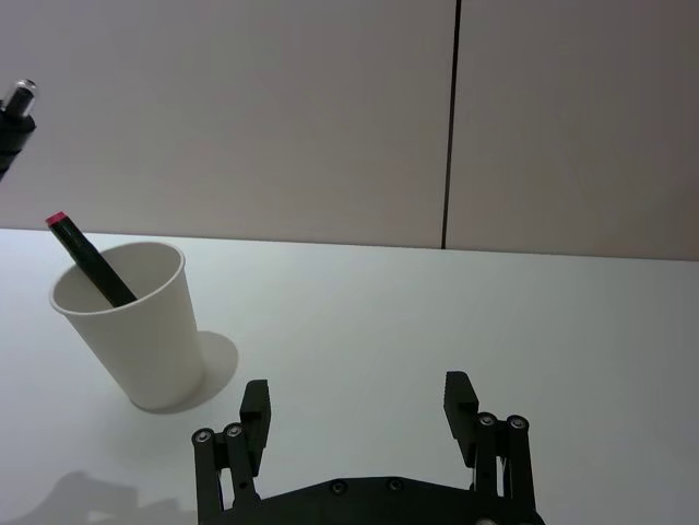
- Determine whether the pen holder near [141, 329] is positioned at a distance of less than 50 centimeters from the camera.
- yes
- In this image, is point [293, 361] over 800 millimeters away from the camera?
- no
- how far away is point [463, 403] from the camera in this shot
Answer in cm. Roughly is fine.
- 16 centimeters
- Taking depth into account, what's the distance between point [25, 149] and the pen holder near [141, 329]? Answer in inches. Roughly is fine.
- 16 inches
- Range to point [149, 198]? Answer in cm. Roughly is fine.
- 53 centimeters
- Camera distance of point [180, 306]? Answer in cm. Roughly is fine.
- 31 centimeters
